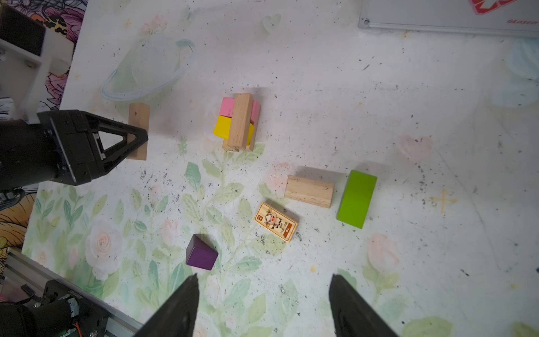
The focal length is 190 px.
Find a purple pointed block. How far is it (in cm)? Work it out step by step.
Position in the image: (201, 256)
Endpoints: (187, 247), (215, 260)
Apparent size = √((215 - 187)² + (260 - 247)²) = 31 px
Actual size ≈ 4.8 cm
Distance from the camera = focal length · actual size / apparent size = 190 · 4.8 / 31 = 29.4 cm
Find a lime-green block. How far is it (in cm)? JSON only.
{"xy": [354, 202], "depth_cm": 22.4}
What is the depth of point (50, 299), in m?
0.408
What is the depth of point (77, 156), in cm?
18.2
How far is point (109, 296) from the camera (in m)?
0.370
